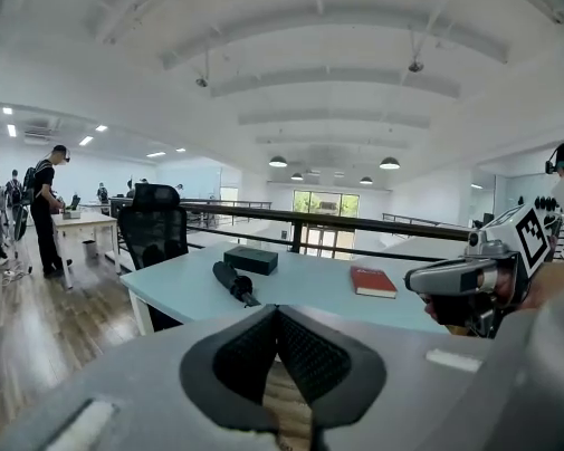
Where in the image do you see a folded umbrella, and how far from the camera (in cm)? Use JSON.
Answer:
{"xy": [235, 280], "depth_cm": 53.4}

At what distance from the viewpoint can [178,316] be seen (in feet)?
1.38

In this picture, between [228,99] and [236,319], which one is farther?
[228,99]

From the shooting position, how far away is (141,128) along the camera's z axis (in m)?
2.08

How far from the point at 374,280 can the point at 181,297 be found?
777 millimetres

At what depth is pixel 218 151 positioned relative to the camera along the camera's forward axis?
414.0 centimetres

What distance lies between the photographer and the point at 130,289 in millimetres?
499

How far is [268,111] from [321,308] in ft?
16.43

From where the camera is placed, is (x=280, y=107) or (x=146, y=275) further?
(x=280, y=107)

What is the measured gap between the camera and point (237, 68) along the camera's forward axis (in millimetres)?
2536

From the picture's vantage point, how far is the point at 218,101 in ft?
11.78

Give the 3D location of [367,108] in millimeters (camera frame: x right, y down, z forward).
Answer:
(2174, -2887, 3467)

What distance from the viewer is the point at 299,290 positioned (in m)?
0.64

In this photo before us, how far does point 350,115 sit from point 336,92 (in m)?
0.91

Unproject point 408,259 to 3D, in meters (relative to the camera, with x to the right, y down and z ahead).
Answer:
(0.921, 0.248, 1.069)

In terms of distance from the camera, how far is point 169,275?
610 millimetres

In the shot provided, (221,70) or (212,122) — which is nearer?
(221,70)

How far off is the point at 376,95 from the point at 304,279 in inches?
171.05
